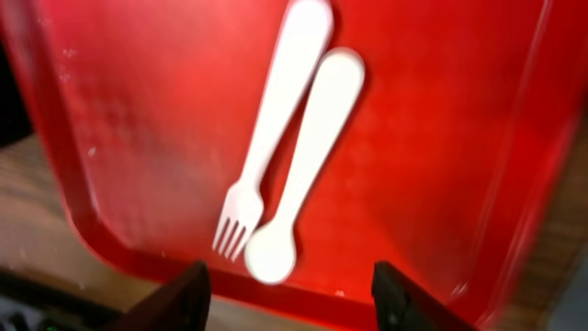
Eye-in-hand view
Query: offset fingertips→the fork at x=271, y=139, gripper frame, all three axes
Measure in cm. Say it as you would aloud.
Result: left one centimetre, up one centimetre, forward nine centimetres
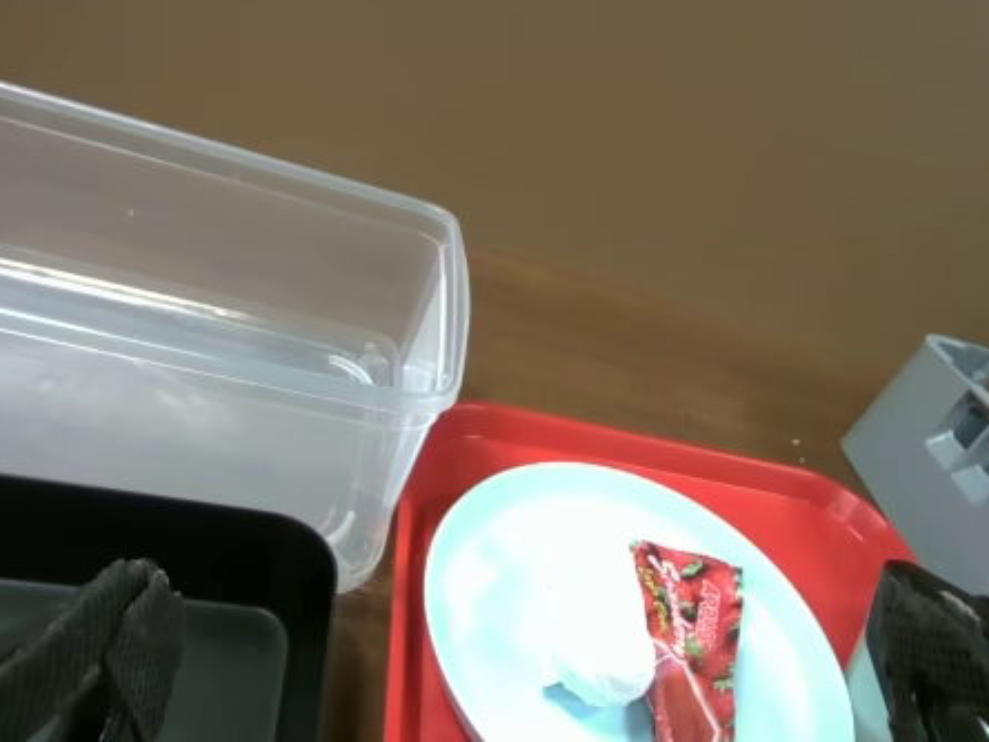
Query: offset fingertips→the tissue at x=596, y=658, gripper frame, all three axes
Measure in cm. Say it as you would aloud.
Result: right three centimetres, down seventeen centimetres, forward thirteen centimetres
